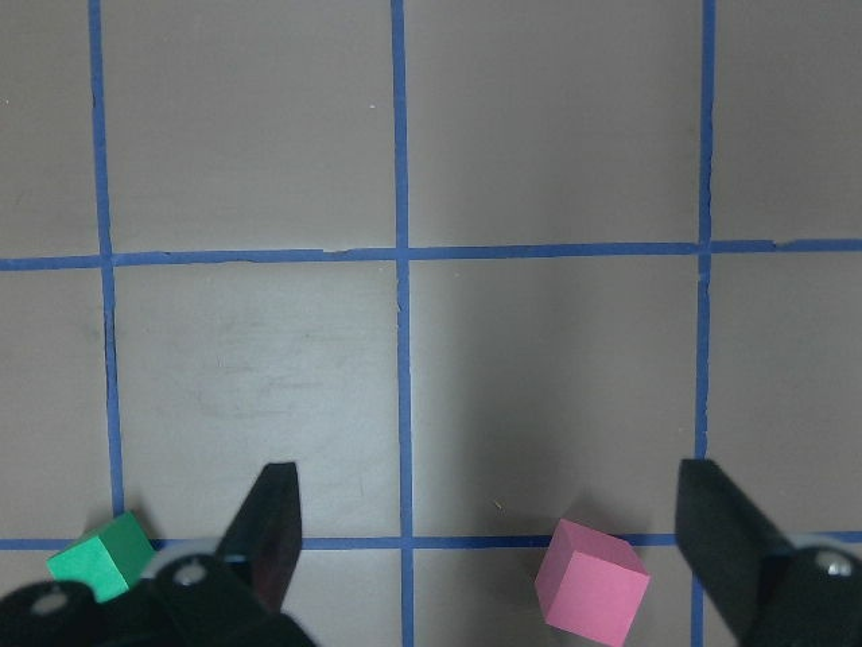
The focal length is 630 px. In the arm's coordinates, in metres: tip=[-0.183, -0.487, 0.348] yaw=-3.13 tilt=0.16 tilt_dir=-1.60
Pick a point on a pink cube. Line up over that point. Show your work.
Pink cube: at (590, 582)
Going straight down, the gripper lands at: (464, 348)
Error right in the image ≈ 0.088 m
Error up in the image ≈ -0.168 m
Image right, in the arm's axes = (cos(yaw), sin(yaw)) = (cos(-3.13), sin(-3.13)) = (-1.000, -0.012)
Image up, in the arm's axes = (-sin(yaw), cos(yaw)) = (0.012, -1.000)
Move = error right · image right + error up · image up = 0.088 · (-1.000, -0.012) + (-0.168) · (0.012, -1.000) = (-0.090, 0.167) m
Goal = tip + move = (-0.183, -0.487) + (-0.090, 0.167) = (-0.273, -0.320) m
Length of the move = √((-0.090)² + 0.167²) = 0.190 m
Lined up before the move (within 0.02 m)? 0.190 ≥ 0.02, so no
